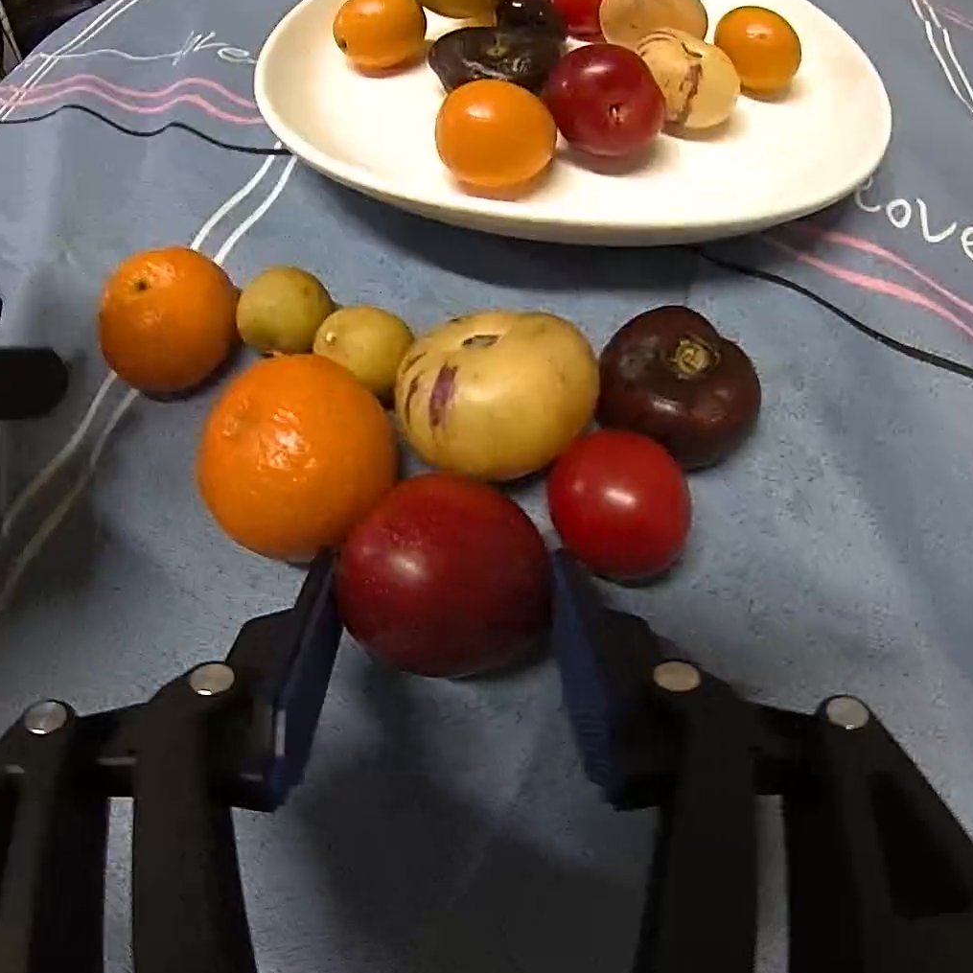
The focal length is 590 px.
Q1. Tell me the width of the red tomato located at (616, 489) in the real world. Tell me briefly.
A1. Maybe 2.9 centimeters.

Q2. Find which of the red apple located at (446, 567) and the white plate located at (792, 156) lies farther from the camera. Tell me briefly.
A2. The farther one is the white plate.

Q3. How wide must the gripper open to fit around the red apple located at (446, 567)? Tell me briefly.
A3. It's about 4.1 centimeters across.

